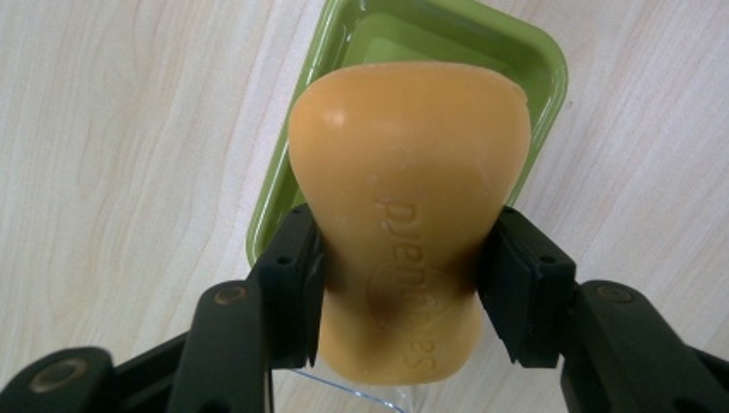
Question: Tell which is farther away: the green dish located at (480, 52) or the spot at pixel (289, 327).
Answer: Probably the green dish located at (480, 52).

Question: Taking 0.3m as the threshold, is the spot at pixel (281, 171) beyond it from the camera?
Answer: No

